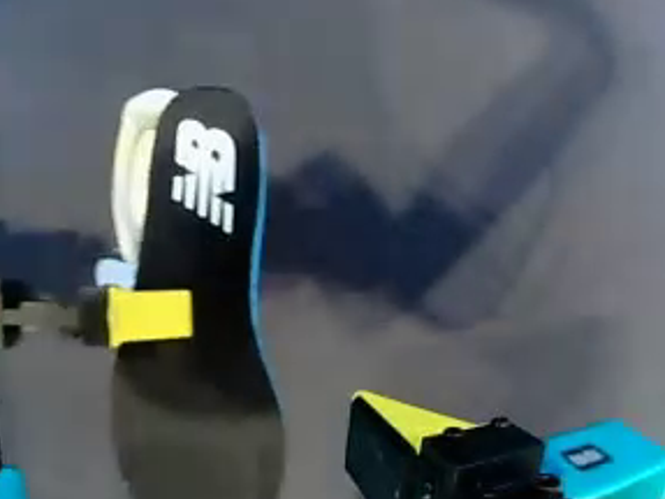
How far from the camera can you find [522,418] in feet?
1.79

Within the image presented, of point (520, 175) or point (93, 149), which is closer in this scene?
point (93, 149)

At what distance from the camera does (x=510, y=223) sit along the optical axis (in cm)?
52.6

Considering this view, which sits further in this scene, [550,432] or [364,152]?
[550,432]

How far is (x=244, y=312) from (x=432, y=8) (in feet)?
1.40

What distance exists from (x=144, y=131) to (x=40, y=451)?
0.39 meters

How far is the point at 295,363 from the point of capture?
49.6cm

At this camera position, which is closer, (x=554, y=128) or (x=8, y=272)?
(x=8, y=272)

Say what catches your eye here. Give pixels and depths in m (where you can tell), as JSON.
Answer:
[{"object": "insole", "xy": [202, 321], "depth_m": 0.227}, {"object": "shoe", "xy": [137, 170]}]

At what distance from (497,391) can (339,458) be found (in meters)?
0.20

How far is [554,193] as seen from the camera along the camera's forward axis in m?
0.53

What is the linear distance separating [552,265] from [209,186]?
1.466 feet

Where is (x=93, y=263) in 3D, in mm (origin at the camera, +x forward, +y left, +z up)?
(454, 239, -16)

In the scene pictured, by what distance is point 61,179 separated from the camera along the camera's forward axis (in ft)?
1.45

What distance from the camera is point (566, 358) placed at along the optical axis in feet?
1.81

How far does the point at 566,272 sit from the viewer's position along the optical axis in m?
0.54

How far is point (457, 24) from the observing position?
0.50 metres

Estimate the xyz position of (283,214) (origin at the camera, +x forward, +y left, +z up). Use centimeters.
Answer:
(48.2, 4.8, 3.4)
